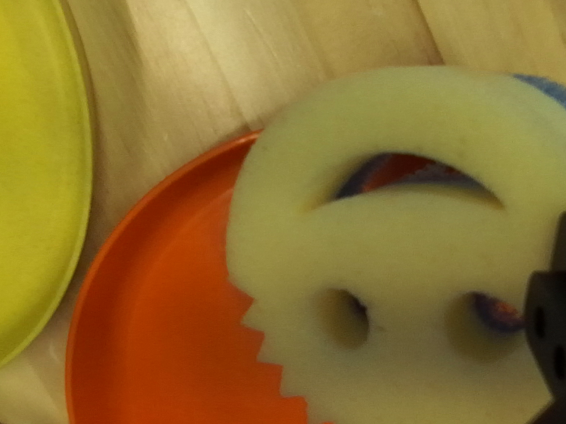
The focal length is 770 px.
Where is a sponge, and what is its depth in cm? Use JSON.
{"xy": [383, 261], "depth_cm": 17.2}
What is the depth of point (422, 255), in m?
0.168
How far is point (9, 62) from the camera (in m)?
0.281
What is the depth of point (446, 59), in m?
0.248
